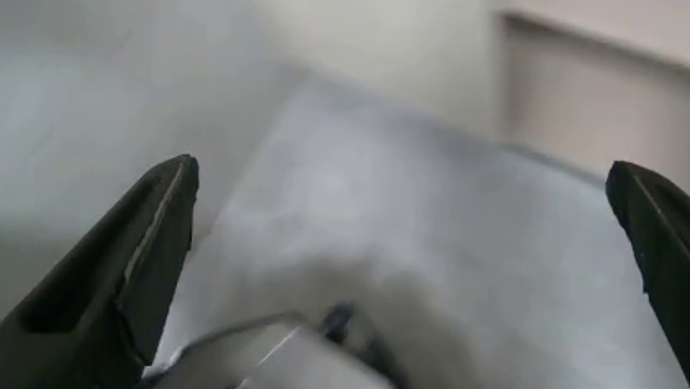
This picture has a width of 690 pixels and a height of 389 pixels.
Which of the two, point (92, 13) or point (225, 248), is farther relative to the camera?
point (225, 248)

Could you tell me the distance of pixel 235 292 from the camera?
973 millimetres

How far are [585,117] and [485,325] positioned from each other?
34.1 cm

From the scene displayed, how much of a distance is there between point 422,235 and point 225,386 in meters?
0.399

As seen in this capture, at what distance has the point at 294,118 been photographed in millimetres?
1040

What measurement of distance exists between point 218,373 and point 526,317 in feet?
1.482

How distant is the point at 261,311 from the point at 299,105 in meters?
0.391

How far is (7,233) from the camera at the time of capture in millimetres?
702

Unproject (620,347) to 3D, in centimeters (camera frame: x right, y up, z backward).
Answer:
(39.3, -21.8, -75.4)

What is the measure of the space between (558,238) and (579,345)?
161mm

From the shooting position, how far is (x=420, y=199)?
91.6cm

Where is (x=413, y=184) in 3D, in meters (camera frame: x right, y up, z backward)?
(0.119, 0.017, -0.926)

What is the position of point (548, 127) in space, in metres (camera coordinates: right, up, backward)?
(0.286, 0.095, -0.746)

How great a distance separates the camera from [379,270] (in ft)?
2.951

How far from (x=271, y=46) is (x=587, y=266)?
609mm

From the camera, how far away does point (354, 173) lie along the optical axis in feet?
3.174

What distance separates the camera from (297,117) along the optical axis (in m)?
1.039

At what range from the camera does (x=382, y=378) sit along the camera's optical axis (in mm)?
626

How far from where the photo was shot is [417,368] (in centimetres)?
83.1

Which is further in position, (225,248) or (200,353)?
(225,248)

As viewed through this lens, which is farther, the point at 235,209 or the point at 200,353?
the point at 235,209
